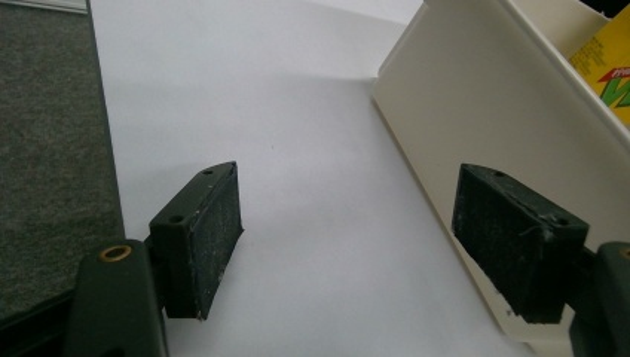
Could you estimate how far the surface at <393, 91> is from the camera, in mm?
179 mm
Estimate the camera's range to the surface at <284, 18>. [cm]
20.4 cm
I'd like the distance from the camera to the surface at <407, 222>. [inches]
6.3 in
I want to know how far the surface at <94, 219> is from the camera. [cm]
72.2 cm
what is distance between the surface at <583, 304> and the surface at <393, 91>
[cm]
13.7 cm
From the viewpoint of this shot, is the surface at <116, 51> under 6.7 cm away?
Nope
